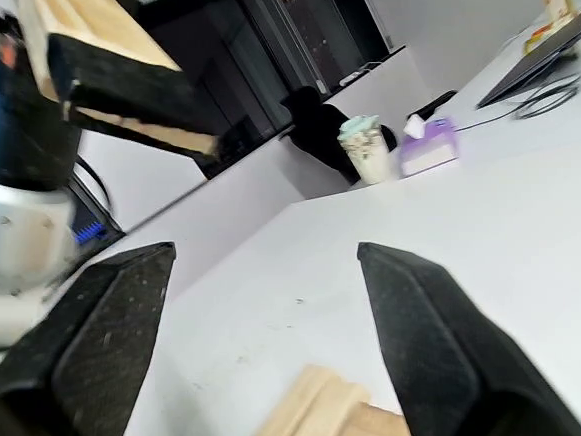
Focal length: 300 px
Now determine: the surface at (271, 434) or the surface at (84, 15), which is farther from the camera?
the surface at (271, 434)
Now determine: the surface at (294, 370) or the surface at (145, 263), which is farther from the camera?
the surface at (294, 370)
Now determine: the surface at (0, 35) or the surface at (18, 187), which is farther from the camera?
the surface at (18, 187)
